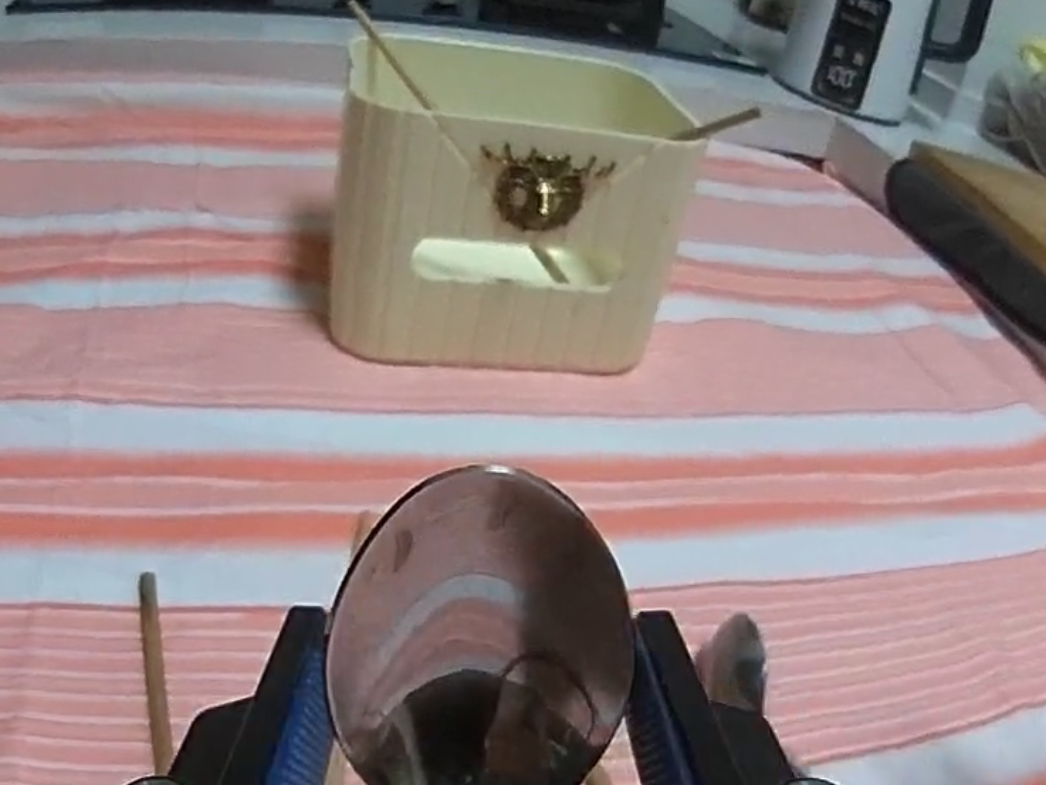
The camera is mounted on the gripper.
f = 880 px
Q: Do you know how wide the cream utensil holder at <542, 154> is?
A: 6.1in
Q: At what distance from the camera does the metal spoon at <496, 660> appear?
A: 4.5in
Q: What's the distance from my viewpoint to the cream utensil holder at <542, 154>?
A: 14.0in
